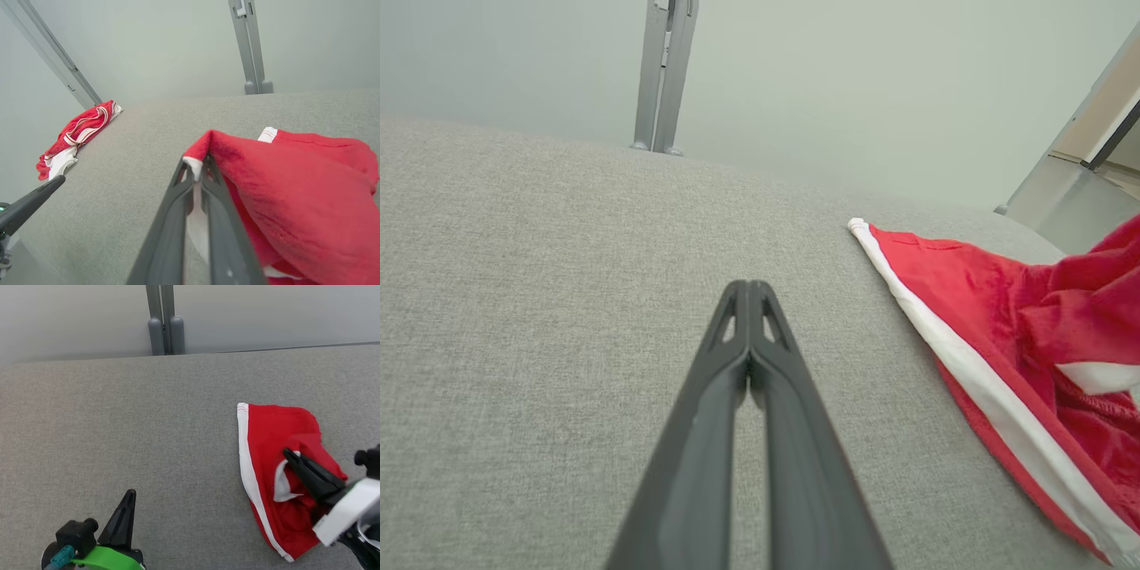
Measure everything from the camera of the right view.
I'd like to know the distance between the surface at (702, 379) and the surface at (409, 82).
Around 79.4 cm, point to point.

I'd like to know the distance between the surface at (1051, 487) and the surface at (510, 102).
Around 81.9 cm, point to point.

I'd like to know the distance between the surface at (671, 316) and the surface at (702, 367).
Around 16.8 cm, point to point.

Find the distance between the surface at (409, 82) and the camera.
About 54.4 cm from the camera.

